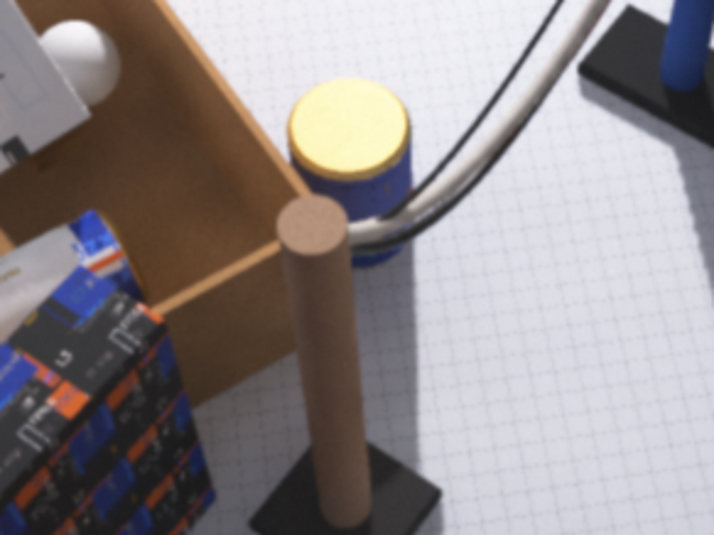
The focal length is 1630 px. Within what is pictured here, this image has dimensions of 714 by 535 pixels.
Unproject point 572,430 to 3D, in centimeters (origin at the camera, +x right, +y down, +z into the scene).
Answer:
(13.0, 9.8, 97.6)

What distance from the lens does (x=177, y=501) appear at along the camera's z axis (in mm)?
915

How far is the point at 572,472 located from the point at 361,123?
24.1 cm

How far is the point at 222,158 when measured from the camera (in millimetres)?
1059

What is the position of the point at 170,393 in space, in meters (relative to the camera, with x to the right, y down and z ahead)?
(-0.093, 0.063, 0.830)

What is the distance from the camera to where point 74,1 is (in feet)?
3.80

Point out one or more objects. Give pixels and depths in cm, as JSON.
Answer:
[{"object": "ball", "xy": [84, 60], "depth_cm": 102.4}, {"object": "can", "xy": [354, 150], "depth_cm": 95.4}]

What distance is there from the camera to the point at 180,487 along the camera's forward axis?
90.7 cm

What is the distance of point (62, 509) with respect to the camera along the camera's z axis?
2.613 ft

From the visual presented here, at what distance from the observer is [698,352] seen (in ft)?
3.28

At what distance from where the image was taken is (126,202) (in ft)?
3.51

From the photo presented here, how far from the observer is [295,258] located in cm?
68.4

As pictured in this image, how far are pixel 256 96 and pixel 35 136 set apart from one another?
192mm
